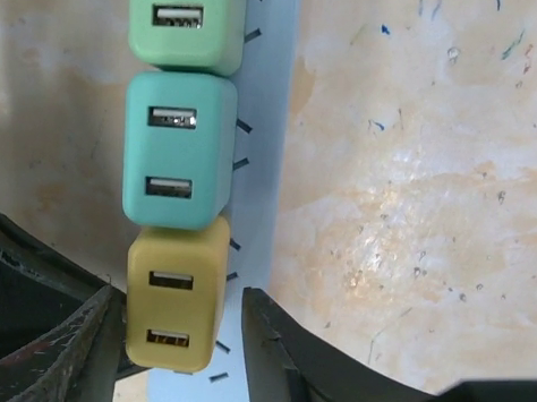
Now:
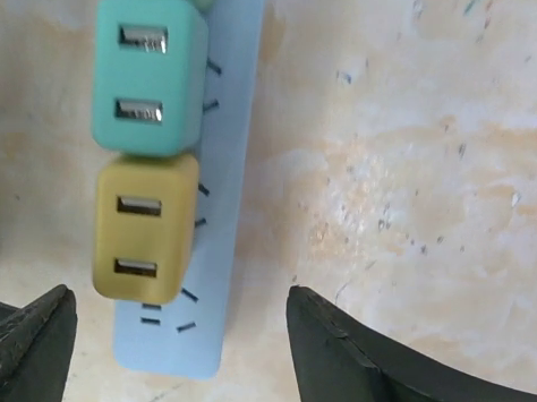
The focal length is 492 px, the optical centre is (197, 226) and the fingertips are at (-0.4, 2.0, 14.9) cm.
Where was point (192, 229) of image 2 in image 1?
[224, 288]
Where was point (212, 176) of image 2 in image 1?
[243, 230]
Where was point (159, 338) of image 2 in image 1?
[191, 386]
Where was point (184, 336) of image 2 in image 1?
[216, 385]
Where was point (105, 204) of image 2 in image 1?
[138, 277]
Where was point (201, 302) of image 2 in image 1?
[233, 353]
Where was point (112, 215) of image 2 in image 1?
[144, 288]
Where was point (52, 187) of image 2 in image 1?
[88, 235]
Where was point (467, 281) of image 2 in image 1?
[509, 329]
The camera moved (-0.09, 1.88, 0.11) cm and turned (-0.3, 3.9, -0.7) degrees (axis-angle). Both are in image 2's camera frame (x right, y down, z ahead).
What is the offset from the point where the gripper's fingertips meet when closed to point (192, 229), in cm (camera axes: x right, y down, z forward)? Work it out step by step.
Same point in image 1: (224, 288)
Lens distortion: small
Corrected for the turn = (224, 288) rotated by (0.3, -3.9, 0.7) degrees = (190, 285)
Disparity in y = 285 - 229 = 56 px
Pixels from centre = 285 - 226 = 59 px
Depth = (focal length * move down - pixels from centre * move ahead) / disparity = (492 * 1.88 - 59 * 0.11) / 56 = (924.96 - 6.49) / 56 = 918.47 / 56 = 16.4 cm
Right of the camera = (x - centre x) * depth / focal length = (192 - 197) * 16.4 / 492 = -0.2 cm
Down from the camera = (y - centre y) * depth / focal length = (229 - 226) * 16.4 / 492 = 0.1 cm
From the fingertips = (right, down, depth) - fingertips = (-0.2, 0.1, 16.4) - (-0.4, 2.0, 14.9) = (0.2, -1.9, 1.5) cm
Is that point where the fingertips would close? no
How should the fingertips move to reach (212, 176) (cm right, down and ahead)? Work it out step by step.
Same point in image 1: (243, 230)
Lens distortion: small
Corrected for the turn = (243, 230) rotated by (0.3, -3.9, 0.7) degrees = (209, 228)
Disparity in y = 228 - 176 = 52 px
Pixels from centre = 228 - 226 = 2 px
Depth = (focal length * move down - pixels from centre * move ahead) / disparity = (492 * 1.88 - 2 * 0.11) / 52 = (924.96 - 0.22) / 52 = 924.74 / 52 = 17.8 cm
Right of the camera = (x - centre x) * depth / focal length = (212 - 197) * 17.8 / 492 = 0.5 cm
Down from the camera = (y - centre y) * depth / focal length = (176 - 226) * 17.8 / 492 = -1.8 cm
From the fingertips = (right, down, depth) - fingertips = (0.5, -1.8, 17.8) - (-0.4, 2.0, 14.9) = (0.9, -3.8, 2.9) cm
Is that point where the fingertips would close? no
